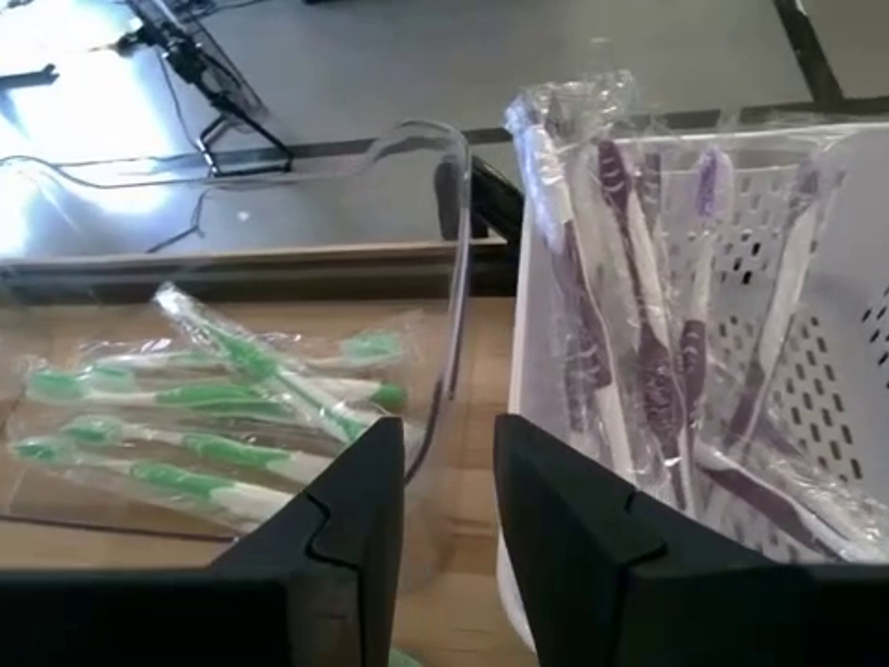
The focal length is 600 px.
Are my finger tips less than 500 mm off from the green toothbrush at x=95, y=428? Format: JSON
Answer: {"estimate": true}
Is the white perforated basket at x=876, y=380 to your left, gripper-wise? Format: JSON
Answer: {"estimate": false}
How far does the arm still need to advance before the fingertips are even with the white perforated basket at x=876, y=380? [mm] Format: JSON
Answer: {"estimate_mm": 122}
